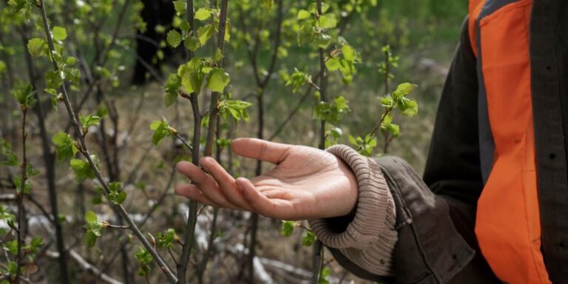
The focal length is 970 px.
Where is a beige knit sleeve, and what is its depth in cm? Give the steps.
Location: (367, 219)
Endpoints: (355, 151), (368, 271)
Size in the image = √((368 - 355)² + (271 - 151)²) = 121 px
Physical size ≈ 11.0 cm
Distance = focal length · physical size / size in the image = 970 · 11.0 / 121 = 88.2 cm
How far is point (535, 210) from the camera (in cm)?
88.5
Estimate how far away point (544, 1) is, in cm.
89.7
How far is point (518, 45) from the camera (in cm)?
92.6
